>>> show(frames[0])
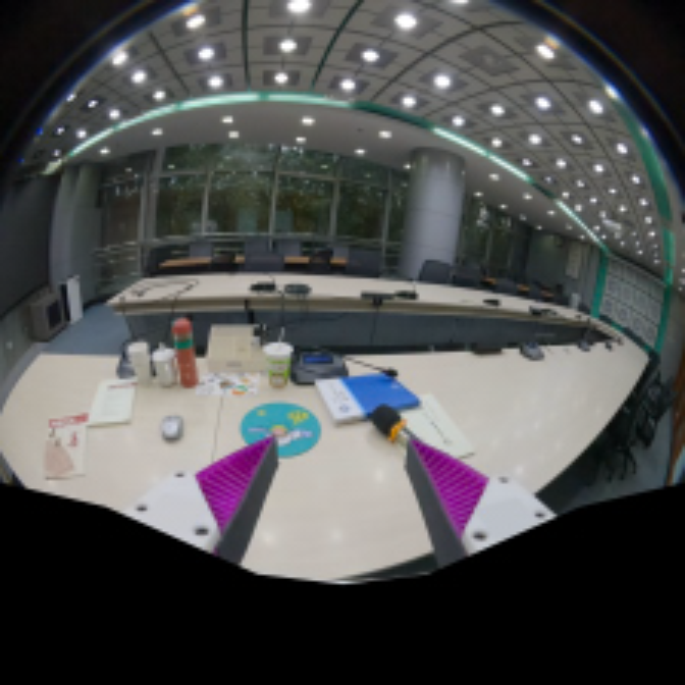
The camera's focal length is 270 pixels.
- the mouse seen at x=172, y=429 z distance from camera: 56.8 cm
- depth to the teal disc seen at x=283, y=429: 69.0 cm
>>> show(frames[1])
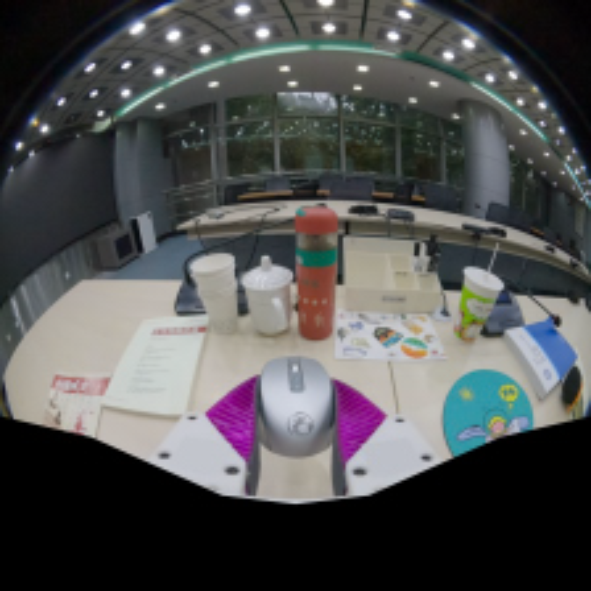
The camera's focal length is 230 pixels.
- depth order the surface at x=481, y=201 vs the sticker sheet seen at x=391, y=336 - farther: The surface at x=481, y=201
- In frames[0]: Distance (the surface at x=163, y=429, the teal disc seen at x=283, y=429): 33.7 cm
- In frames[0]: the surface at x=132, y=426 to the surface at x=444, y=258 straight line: 451.5 cm
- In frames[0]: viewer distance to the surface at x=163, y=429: 56.2 cm
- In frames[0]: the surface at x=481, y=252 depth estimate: 699.8 cm
